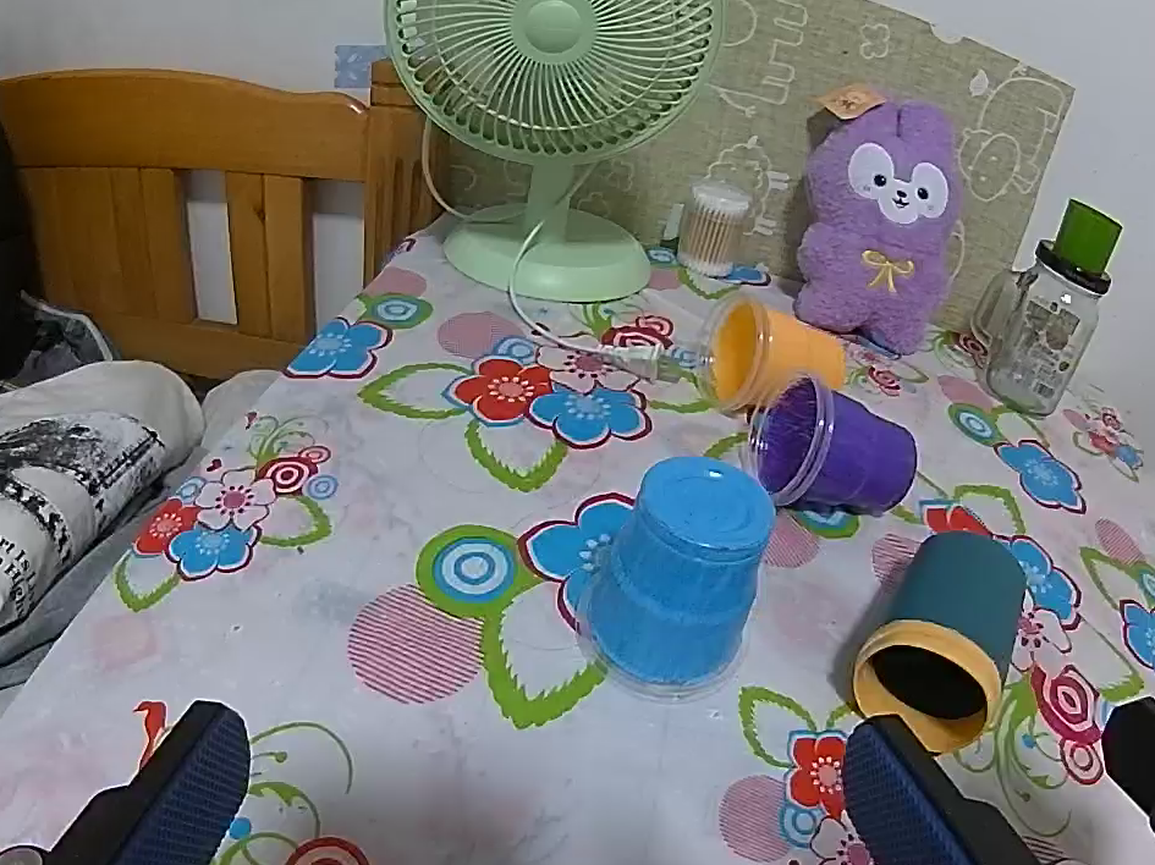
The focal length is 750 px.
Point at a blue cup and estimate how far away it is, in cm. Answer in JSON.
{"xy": [671, 596], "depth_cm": 27.4}
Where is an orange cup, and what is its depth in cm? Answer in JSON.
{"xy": [760, 348], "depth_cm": 42.6}
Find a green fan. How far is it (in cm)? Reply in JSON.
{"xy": [549, 1], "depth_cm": 38.2}
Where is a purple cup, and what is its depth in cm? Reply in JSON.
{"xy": [821, 453], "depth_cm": 35.7}
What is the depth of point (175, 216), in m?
0.73
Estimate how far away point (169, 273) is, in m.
0.78
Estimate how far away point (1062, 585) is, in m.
0.39
